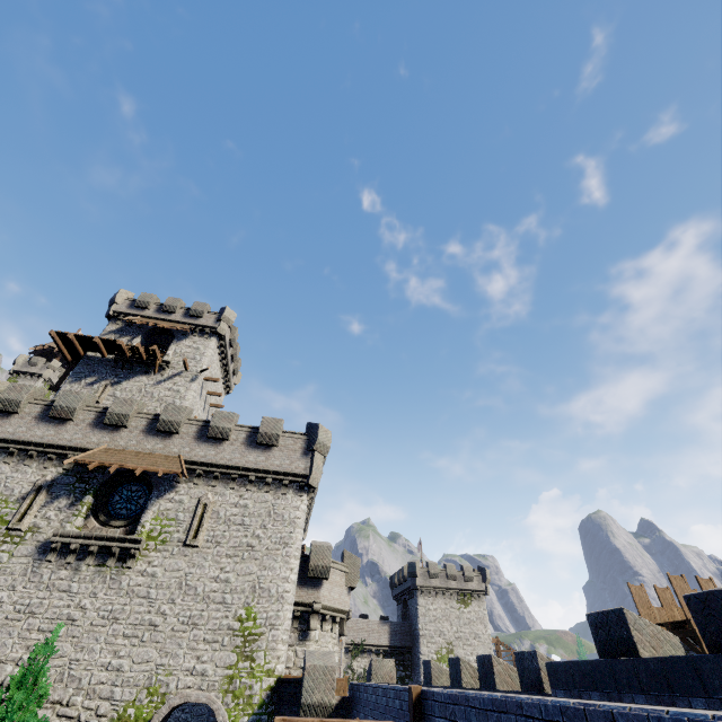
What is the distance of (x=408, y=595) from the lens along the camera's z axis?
50281mm

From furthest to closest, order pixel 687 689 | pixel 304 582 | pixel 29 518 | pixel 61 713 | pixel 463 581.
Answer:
1. pixel 463 581
2. pixel 304 582
3. pixel 29 518
4. pixel 61 713
5. pixel 687 689

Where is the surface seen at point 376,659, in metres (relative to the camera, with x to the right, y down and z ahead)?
(0.85, 16.58, 20.06)

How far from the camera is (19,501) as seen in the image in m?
18.7

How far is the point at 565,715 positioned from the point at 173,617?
60.6 feet

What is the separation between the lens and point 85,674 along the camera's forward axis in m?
15.2

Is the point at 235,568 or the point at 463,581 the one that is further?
the point at 463,581

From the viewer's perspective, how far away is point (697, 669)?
6277 millimetres

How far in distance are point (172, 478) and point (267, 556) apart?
23.5 ft

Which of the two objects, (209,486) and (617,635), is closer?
(617,635)

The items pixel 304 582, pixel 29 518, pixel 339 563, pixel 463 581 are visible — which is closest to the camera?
pixel 29 518

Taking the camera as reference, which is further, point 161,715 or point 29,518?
point 29,518

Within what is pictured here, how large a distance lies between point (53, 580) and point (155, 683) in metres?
6.79

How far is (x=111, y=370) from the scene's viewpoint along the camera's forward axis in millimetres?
30688

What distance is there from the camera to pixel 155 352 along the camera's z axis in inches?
1201

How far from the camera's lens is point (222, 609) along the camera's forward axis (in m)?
17.4

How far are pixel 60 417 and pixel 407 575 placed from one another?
46.6 meters

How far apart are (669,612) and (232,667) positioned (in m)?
25.9

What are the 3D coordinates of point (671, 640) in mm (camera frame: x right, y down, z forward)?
(7109, 6387, 8258)

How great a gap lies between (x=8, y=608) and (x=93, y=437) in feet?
27.2

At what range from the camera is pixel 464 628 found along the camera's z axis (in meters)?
46.4

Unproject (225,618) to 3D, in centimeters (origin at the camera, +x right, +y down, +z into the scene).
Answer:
(-648, 1230, 1722)

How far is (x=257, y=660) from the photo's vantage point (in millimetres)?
16469
